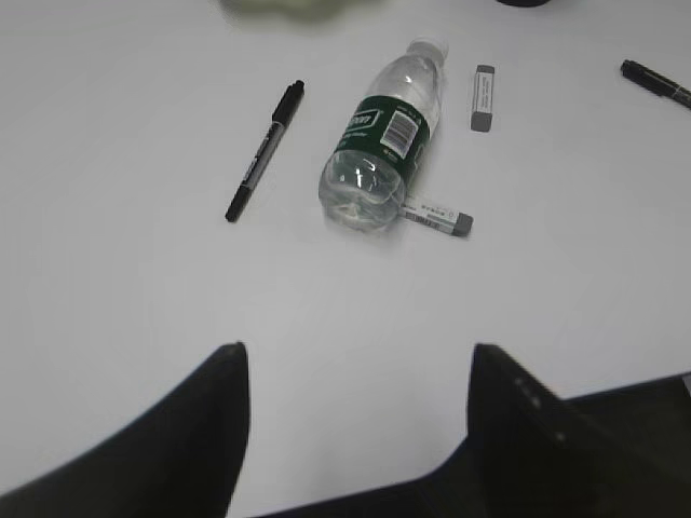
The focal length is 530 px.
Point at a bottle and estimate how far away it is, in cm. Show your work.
Position in the image: (370, 167)
Edge pixels: (353, 115), (424, 147)
Apparent size = sqrt((424 - 353)^2 + (147 - 115)^2) = 78 px
Actual size: about 5.5 cm
Depth = focal length * actual size / apparent size = 530 * 5.5 / 78 = 37.4 cm
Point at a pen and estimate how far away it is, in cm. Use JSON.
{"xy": [286, 108], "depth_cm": 42.7}
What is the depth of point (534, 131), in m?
0.434
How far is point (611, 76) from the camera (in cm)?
46.7
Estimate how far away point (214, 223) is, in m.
0.384
